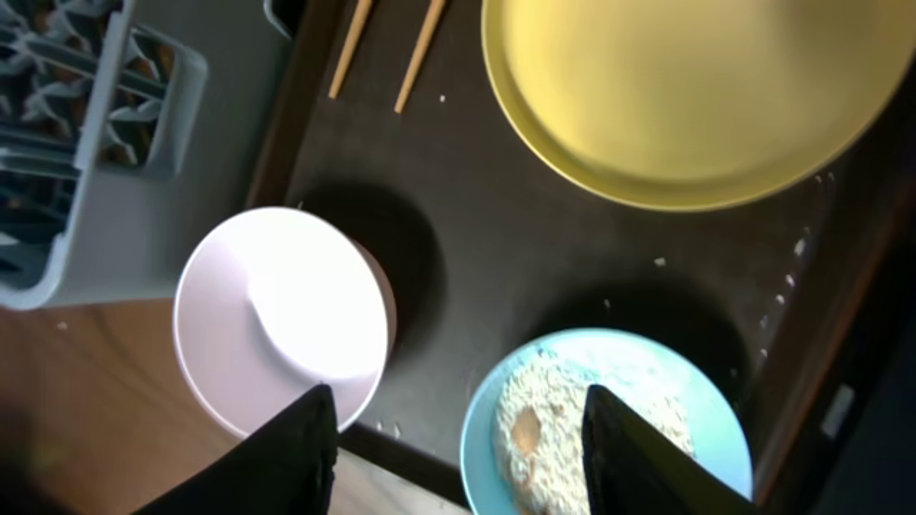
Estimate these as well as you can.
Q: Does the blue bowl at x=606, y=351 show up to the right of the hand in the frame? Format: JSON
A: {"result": true}
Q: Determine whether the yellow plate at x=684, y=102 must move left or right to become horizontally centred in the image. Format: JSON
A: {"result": "left"}
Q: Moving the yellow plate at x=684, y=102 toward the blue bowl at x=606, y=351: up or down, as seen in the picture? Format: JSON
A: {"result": "down"}
